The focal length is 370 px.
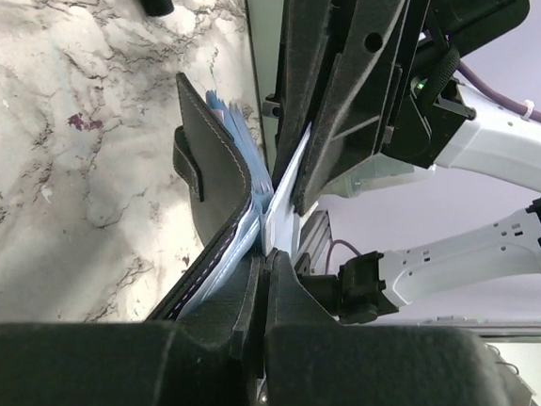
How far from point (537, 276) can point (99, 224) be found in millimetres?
835

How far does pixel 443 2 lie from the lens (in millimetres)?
226

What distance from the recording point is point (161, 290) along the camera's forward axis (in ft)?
0.886

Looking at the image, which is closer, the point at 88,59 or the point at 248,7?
the point at 88,59

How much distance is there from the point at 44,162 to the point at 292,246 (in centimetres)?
13.3

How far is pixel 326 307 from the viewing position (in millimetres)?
516

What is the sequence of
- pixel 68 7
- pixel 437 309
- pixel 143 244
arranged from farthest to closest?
pixel 437 309
pixel 143 244
pixel 68 7

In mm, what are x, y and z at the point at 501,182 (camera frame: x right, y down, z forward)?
(457, -41, 711)

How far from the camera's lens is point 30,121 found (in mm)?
187

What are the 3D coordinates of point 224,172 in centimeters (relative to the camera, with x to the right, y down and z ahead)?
(-1.9, -1.2, 15.2)

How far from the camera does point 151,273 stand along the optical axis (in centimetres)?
26.2

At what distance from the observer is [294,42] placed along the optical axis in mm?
169

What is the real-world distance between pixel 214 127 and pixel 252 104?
34.6 centimetres

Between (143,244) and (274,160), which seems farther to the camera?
(274,160)

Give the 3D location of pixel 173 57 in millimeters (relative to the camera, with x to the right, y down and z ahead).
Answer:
(-82, -122, 316)

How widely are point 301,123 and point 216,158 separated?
0.039 m

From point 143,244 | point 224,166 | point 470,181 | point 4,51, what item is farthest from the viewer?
point 470,181

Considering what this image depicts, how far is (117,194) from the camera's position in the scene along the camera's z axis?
0.780ft

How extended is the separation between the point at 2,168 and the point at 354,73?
0.164 metres

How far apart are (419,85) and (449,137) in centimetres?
5.0

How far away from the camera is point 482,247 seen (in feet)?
1.373

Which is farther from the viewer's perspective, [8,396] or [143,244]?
[143,244]

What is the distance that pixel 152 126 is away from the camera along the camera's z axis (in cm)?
28.0
